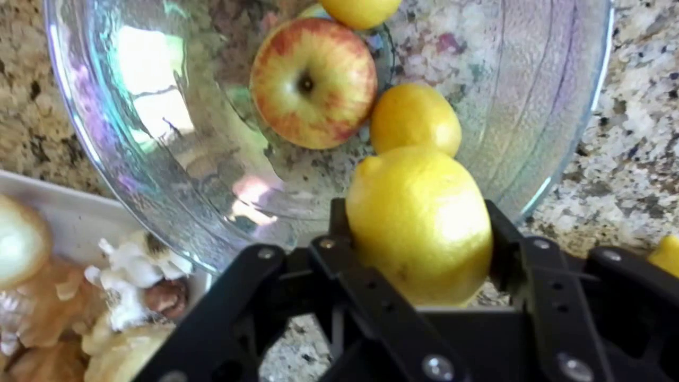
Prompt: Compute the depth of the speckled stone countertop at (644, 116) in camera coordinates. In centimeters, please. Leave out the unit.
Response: 28.1

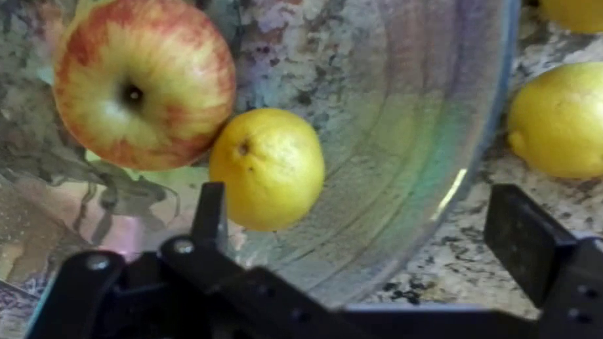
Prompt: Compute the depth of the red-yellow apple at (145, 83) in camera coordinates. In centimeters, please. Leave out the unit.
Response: 19.5

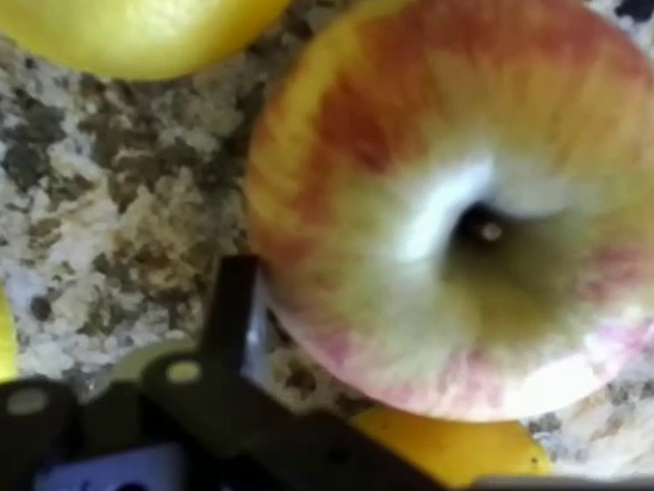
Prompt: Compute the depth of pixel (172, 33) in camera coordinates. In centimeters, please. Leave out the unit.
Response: 14.4

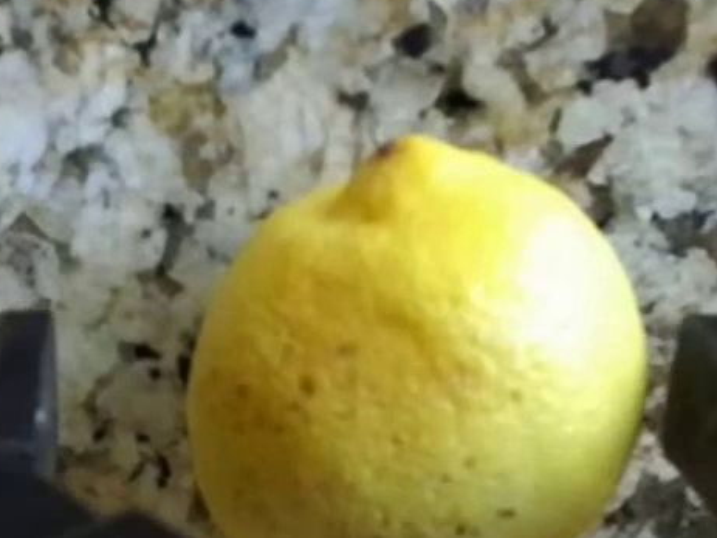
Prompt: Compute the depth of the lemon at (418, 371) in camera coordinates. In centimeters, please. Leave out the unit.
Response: 14.3

